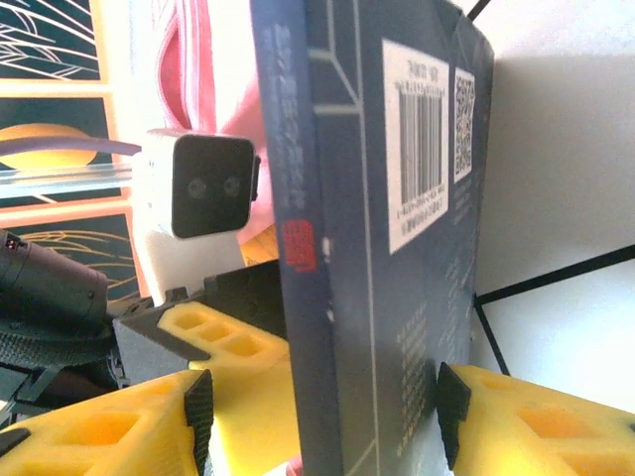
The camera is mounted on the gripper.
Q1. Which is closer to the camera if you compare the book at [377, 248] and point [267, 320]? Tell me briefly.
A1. Between the book at [377, 248] and point [267, 320], the lens is nearest to the book at [377, 248].

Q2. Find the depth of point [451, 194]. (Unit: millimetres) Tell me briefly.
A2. Point [451, 194] has a depth from the camera of 99 millimetres.

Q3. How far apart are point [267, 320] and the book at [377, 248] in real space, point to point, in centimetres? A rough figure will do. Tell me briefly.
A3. Measured point to point, point [267, 320] and the book at [377, 248] are 14 centimetres apart.

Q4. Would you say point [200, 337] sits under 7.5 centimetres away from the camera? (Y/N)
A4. N

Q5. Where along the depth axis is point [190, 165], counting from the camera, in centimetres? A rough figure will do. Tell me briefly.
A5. The estimated depth of point [190, 165] from the camera is 16 centimetres.

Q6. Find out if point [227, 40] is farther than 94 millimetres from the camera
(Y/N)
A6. Y

